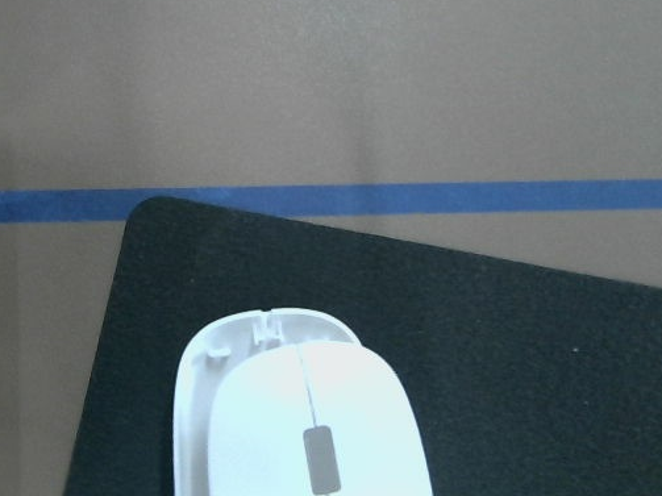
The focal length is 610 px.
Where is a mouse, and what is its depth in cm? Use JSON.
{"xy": [311, 417], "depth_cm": 14.6}
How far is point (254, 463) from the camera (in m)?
0.142
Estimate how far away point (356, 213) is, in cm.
19.7
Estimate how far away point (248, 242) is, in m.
0.191
